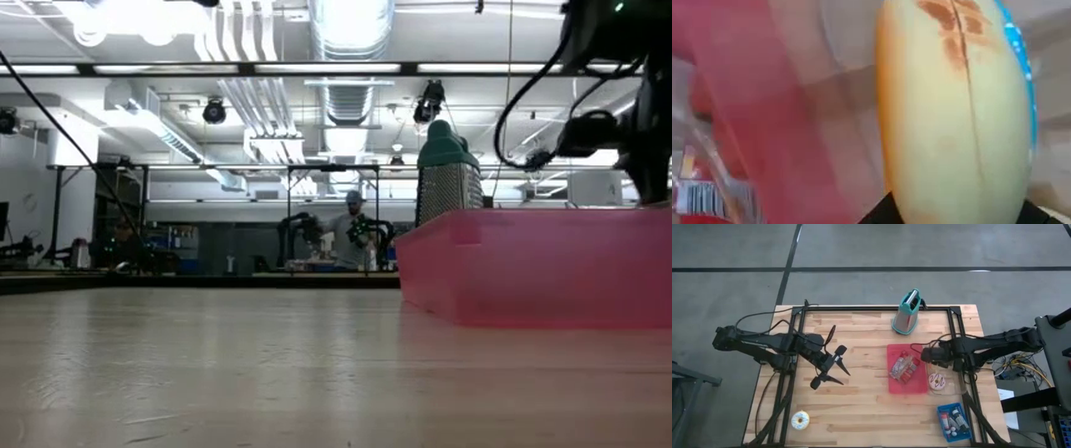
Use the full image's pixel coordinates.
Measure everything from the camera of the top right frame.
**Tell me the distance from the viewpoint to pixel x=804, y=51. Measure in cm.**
Close to 18.2cm.

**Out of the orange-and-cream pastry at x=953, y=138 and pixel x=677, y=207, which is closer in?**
The orange-and-cream pastry at x=953, y=138 is nearer.

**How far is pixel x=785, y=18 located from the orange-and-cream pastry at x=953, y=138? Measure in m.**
Looks like 0.134m.

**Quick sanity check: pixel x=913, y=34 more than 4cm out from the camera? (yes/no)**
Yes

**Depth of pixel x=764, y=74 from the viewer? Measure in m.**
That's 0.187m.

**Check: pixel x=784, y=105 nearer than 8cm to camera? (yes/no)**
No

